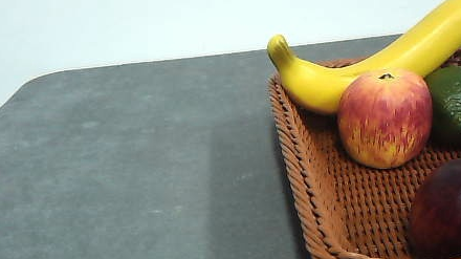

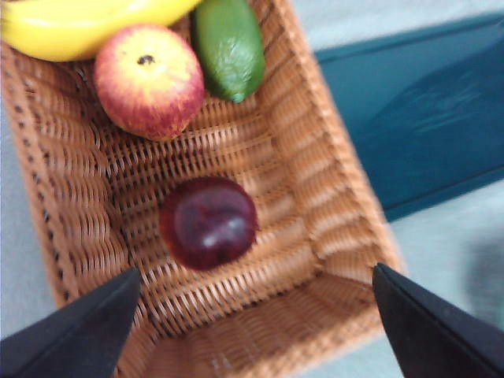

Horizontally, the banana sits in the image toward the left.
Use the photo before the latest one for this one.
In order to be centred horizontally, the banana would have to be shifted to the left.
